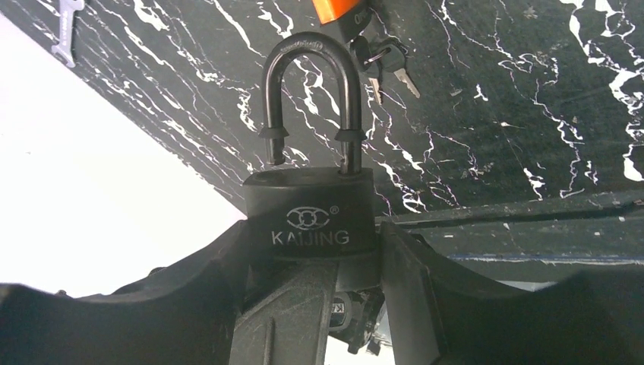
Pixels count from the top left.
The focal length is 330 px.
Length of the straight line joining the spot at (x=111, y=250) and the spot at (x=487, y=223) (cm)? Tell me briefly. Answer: The spot at (x=111, y=250) and the spot at (x=487, y=223) sit about 58.6 cm from each other.
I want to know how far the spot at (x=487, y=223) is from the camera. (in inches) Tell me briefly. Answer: In camera coordinates, the spot at (x=487, y=223) has a depth of 14.6 in.
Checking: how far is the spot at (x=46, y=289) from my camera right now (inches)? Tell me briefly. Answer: In this image, the depth of the spot at (x=46, y=289) is roughly 19.6 in.
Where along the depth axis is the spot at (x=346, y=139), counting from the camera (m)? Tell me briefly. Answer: Measured from the camera, the spot at (x=346, y=139) is 0.124 m away.
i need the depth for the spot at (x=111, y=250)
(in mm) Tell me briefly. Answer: The camera sees the spot at (x=111, y=250) at a depth of 560 mm.
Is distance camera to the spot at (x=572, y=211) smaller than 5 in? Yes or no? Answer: no
